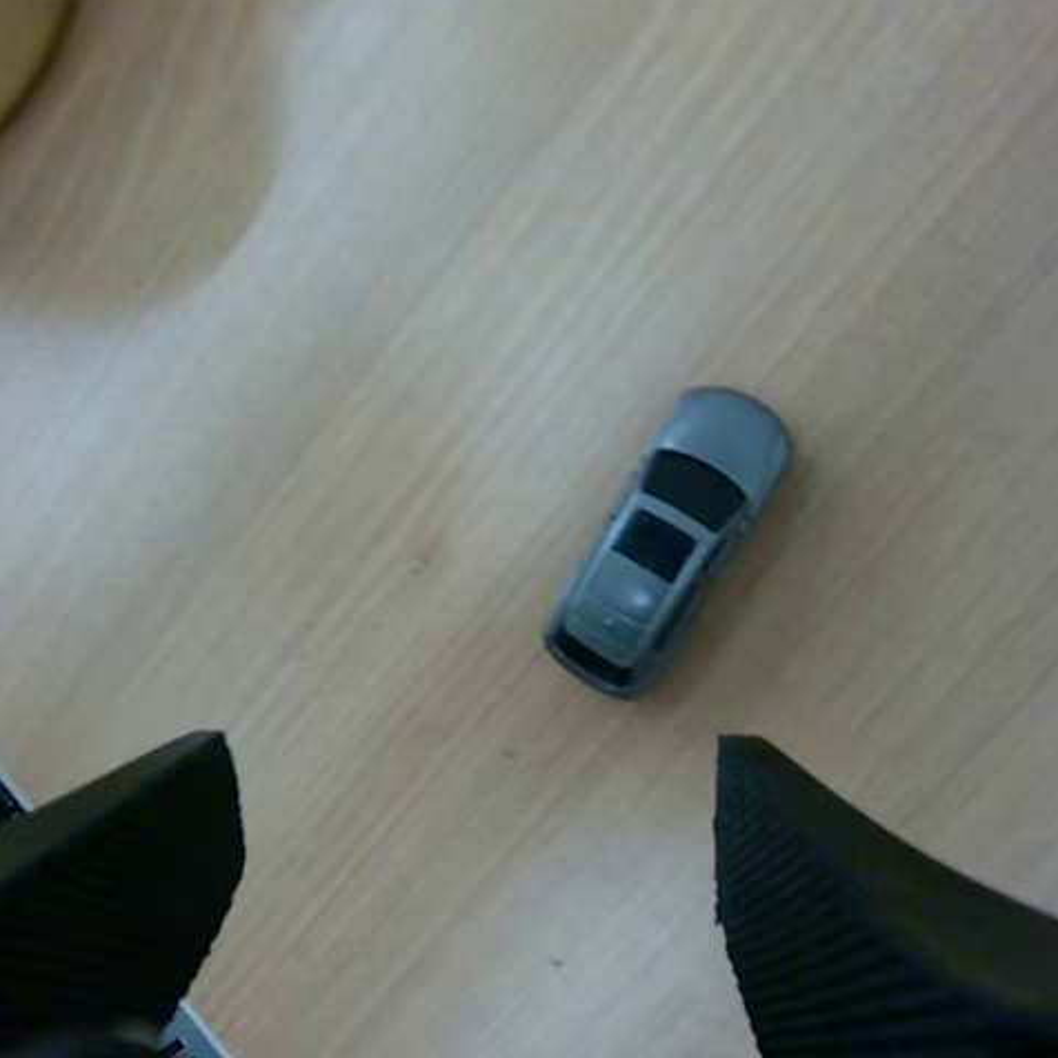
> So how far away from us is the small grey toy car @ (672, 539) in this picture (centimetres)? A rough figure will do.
17 cm
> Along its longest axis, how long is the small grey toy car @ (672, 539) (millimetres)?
67 mm
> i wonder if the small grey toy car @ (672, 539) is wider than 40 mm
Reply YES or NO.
NO
